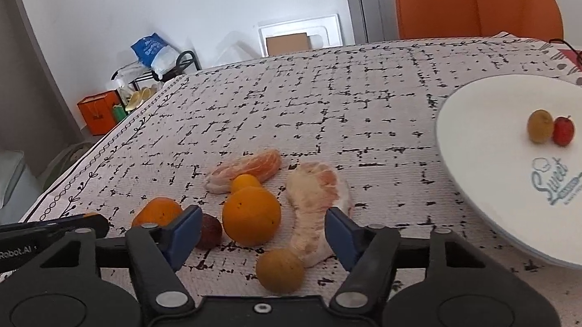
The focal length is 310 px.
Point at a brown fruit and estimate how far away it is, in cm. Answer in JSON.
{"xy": [279, 269], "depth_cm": 15.4}
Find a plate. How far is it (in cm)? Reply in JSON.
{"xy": [523, 186], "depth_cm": 15.3}
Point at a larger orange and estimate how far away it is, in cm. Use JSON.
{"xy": [252, 212], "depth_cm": 18.5}
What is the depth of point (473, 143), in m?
0.188
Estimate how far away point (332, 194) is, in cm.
19.1
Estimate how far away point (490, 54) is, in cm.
31.3
